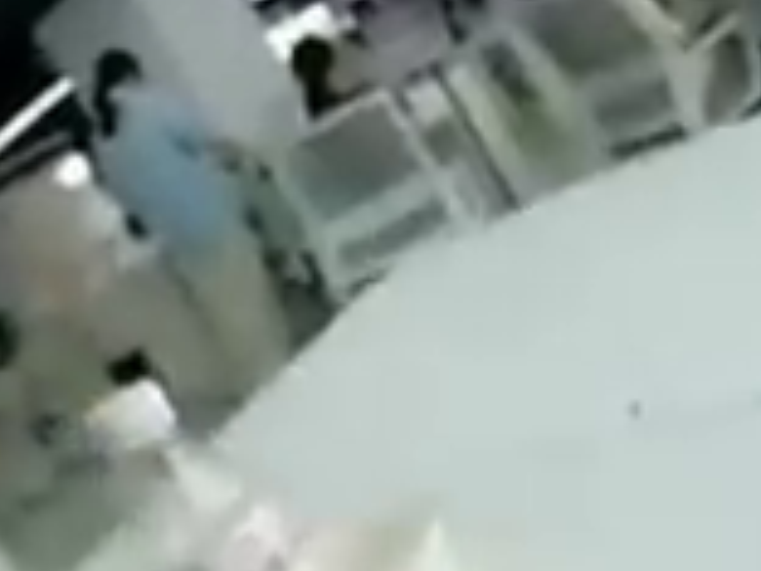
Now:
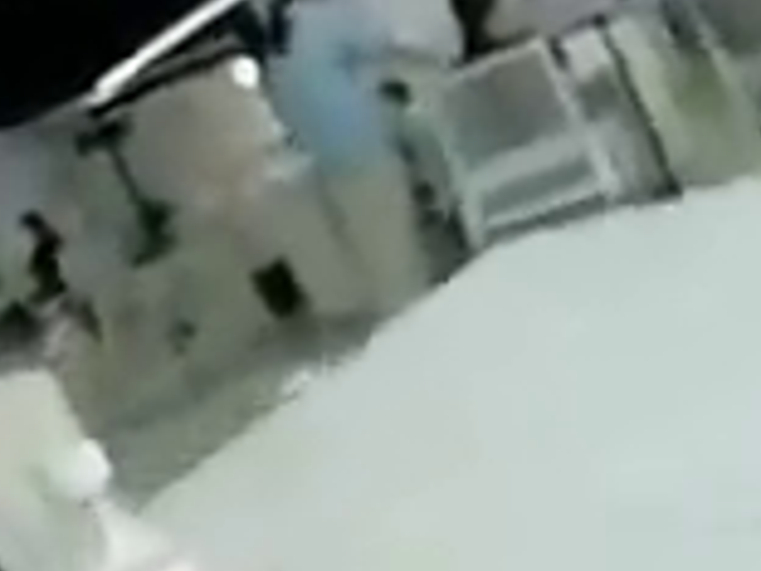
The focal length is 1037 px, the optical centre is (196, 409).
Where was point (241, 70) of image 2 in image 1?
[69, 169]
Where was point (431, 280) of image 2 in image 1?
[293, 345]
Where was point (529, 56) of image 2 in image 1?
[374, 106]
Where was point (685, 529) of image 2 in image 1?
[725, 418]
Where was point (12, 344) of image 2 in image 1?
out of view
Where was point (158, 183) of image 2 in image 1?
out of view
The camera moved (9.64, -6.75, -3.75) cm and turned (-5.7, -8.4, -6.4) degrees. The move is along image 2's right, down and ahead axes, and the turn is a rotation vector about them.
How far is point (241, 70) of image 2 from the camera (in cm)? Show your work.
Match in image 1: (69, 169)
Lens distortion: too large to triangulate
Depth ≈ 514.7 cm
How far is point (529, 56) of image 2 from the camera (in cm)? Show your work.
Match in image 1: (374, 106)
Lens distortion: too large to triangulate
Depth ≈ 286.4 cm
